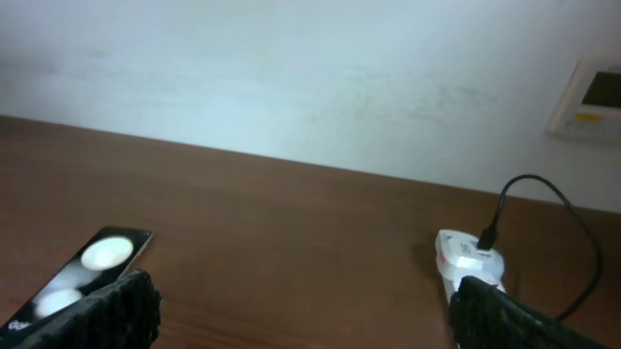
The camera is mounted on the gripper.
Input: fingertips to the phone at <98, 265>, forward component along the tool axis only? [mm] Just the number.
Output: 219
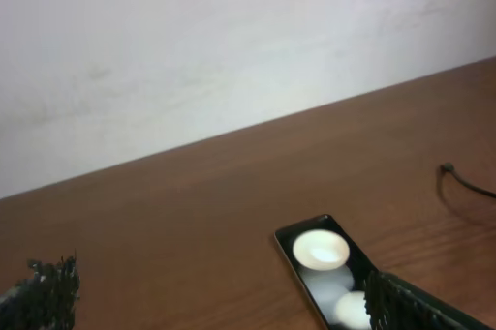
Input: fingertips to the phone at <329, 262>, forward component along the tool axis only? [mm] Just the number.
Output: 170
